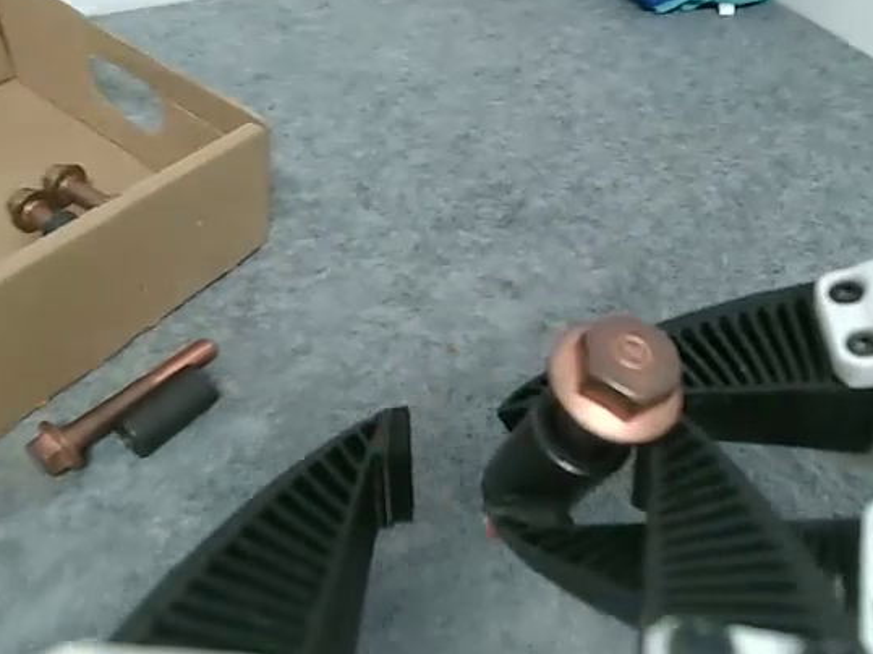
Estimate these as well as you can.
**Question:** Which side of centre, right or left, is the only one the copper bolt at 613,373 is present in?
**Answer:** right

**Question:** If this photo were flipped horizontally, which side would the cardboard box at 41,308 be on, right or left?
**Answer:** right

